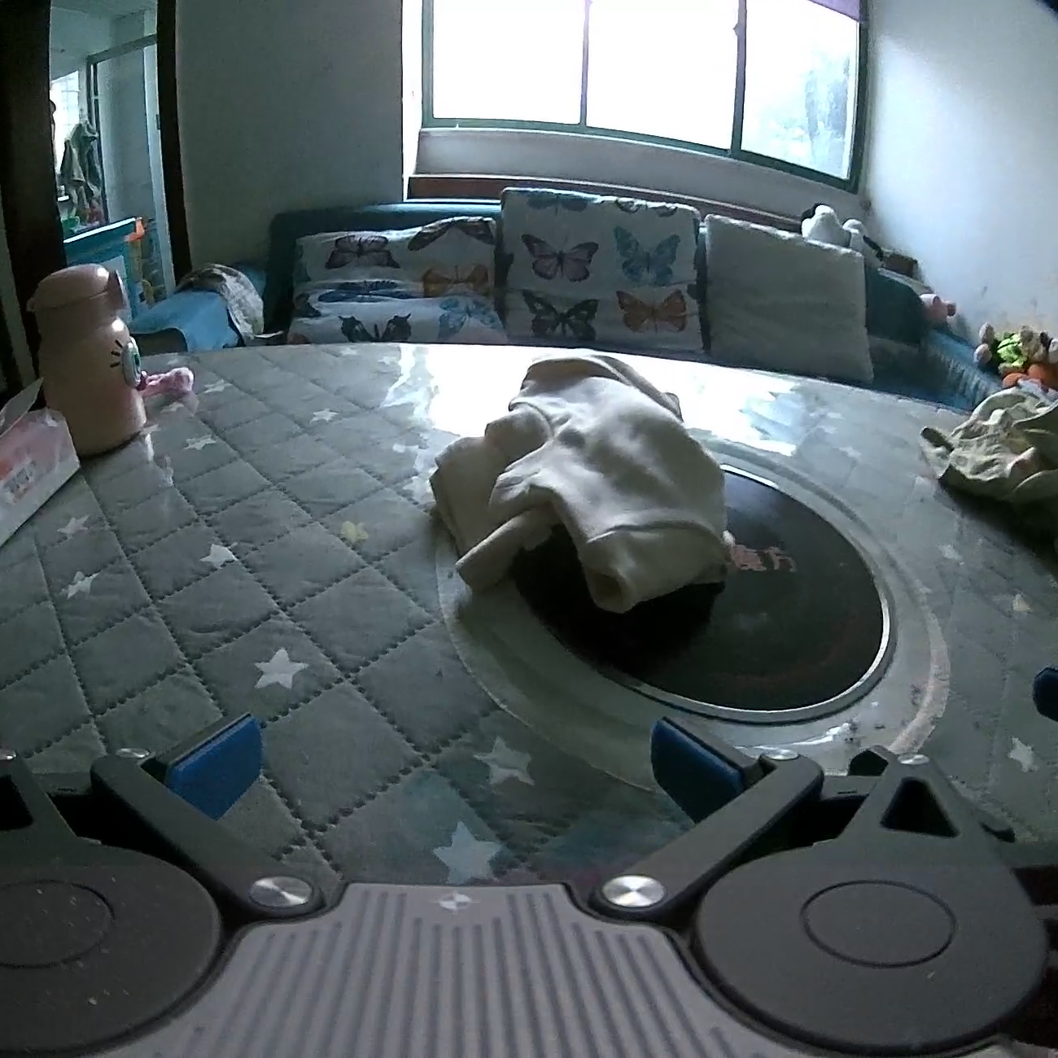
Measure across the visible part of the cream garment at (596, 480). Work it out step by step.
Real span ~ 14.7 cm
Endpoints: (448, 529), (703, 446)
Apparent span = sqrt((703 - 448)**2 + (529 - 446)**2) = 268 px
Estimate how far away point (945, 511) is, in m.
0.384
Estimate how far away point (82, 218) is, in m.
2.763
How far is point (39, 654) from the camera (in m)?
0.257
